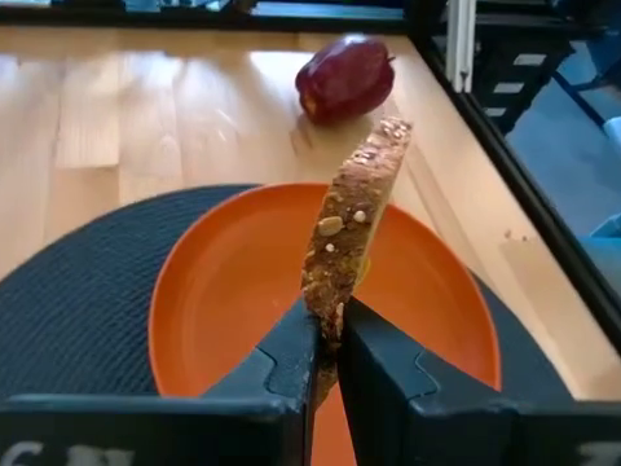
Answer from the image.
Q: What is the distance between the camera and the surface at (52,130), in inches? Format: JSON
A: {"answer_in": 12.3}
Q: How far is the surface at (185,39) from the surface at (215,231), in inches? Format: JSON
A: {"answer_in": 10.1}
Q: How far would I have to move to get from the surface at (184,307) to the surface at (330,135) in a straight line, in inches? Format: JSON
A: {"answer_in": 8.3}
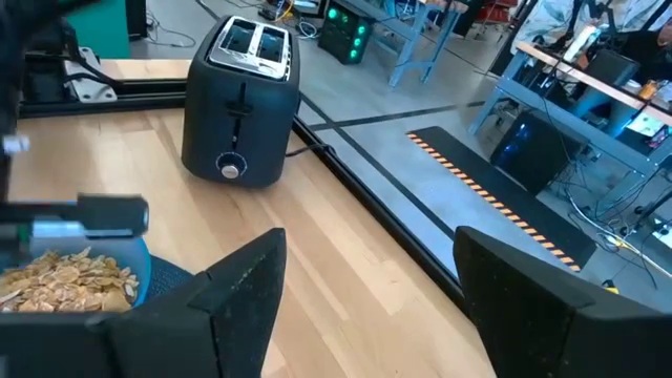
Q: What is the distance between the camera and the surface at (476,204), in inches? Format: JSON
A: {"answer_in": 90.7}
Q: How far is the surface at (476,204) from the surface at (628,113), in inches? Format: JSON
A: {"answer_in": 50.6}
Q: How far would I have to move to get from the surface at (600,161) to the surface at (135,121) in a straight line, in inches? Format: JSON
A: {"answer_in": 125.6}
